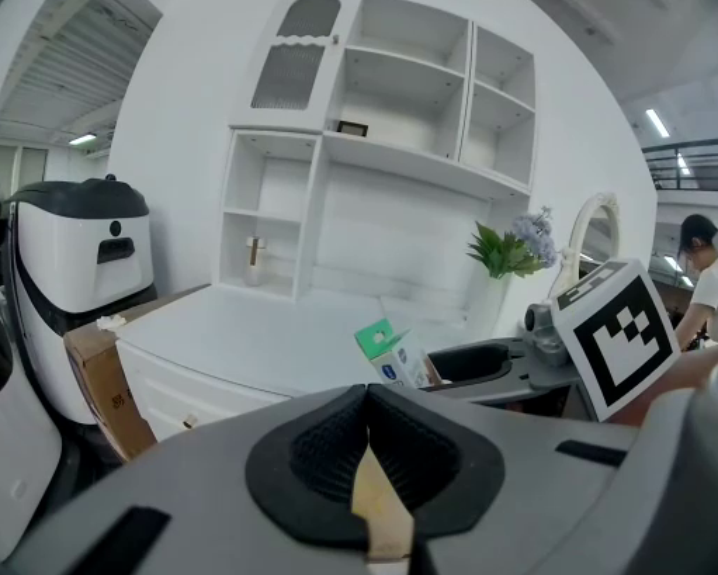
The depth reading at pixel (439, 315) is 30.1 inches.
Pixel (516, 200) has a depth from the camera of 24.9 inches.
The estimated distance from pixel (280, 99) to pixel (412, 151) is 16.5 inches.
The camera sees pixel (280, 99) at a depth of 18.8 inches.
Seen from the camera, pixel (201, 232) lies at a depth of 32.1 inches.
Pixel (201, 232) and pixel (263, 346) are 30.0 inches apart.
